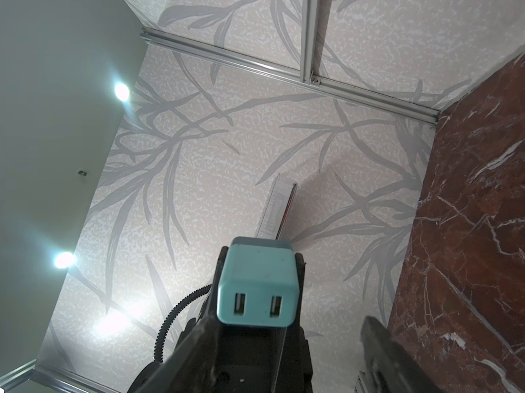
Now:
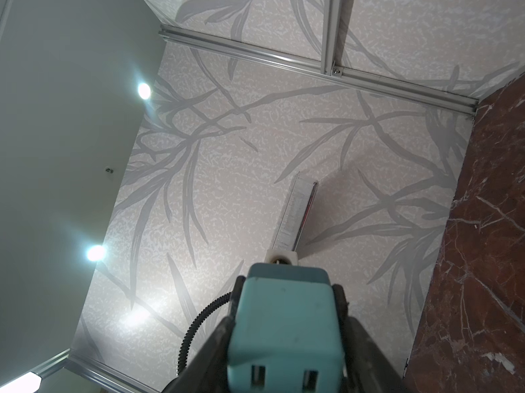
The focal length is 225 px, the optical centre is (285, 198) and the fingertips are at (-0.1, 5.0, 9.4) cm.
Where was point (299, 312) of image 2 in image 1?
[268, 265]
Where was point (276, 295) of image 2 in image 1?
[251, 255]
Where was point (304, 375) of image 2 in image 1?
[271, 302]
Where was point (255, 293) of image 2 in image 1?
[238, 252]
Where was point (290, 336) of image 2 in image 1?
[263, 274]
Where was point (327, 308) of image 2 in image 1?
[289, 261]
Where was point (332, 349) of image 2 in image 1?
[292, 282]
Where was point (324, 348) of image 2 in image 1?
[286, 282]
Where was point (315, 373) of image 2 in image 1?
[279, 299]
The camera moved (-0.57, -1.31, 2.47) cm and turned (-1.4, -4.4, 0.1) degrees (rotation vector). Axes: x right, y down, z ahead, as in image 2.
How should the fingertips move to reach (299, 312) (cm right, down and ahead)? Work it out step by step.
In image 1: (268, 265)
Lens distortion: small
Corrected for the turn = (268, 265) rotated by (1.4, 4.4, -0.1) degrees = (285, 259)
Disparity in y = 259 - 312 = -53 px
Pixels from centre = 259 - 198 = 61 px
Depth = (focal length * move down - pixels from centre * move ahead) / disparity = (225 * (-1.31) - 61 * 2.47) / (-53) = (-294.75 - 150.67) / (-53) = -445.42 / (-53) = 8.4 cm
Right of the camera ≈ 0.5 cm
Down from the camera ≈ 4.0 cm
From the fingertips = (right, down, depth) - fingertips = (0.5, 4.0, 8.4) - (-0.1, 5.0, 9.4) = (0.6, -1.0, -1.0) cm
Between the fingers? maybe
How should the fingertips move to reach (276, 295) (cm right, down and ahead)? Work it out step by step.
In image 1: (251, 255)
Lens distortion: small
Corrected for the turn = (251, 255) rotated by (1.4, 4.4, -0.1) degrees = (269, 249)
Disparity in y = 249 - 295 = -46 px
Pixels from centre = 249 - 198 = 51 px
Depth = (focal length * move down - pixels from centre * move ahead) / disparity = (225 * (-1.31) - 51 * 2.47) / (-46) = (-294.75 - 125.97) / (-46) = -420.72 / (-46) = 9.1 cm
Right of the camera ≈ -0.3 cm
Down from the camera ≈ 3.7 cm
From the fingertips = (right, down, depth) - fingertips = (-0.3, 3.7, 9.1) - (-0.1, 5.0, 9.4) = (-0.2, -1.3, -0.3) cm
Between the fingers? maybe
